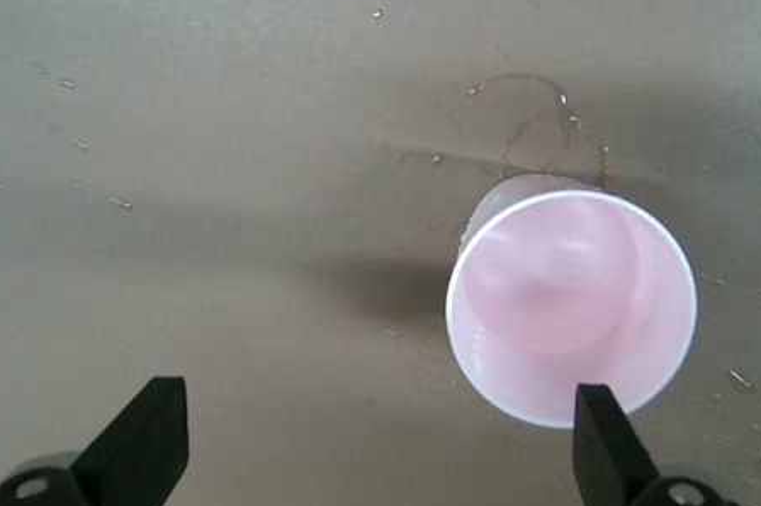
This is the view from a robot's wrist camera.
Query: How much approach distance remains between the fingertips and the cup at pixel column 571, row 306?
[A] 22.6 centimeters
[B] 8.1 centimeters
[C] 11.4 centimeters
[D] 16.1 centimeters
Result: [C] 11.4 centimeters
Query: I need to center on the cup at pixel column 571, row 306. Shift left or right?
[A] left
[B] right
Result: [B] right
